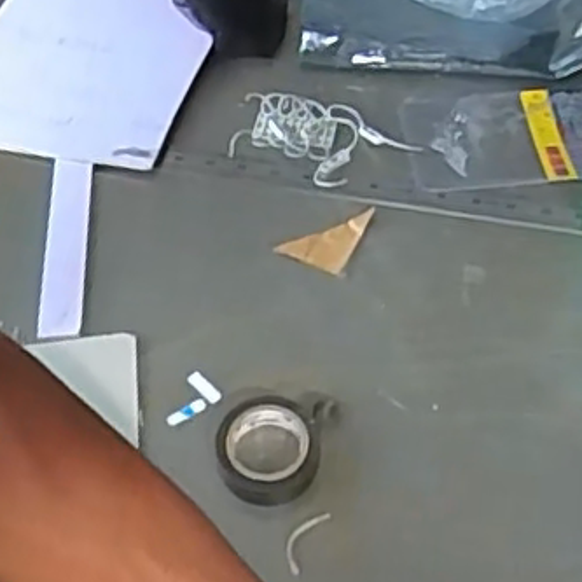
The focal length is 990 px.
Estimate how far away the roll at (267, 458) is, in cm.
58.5
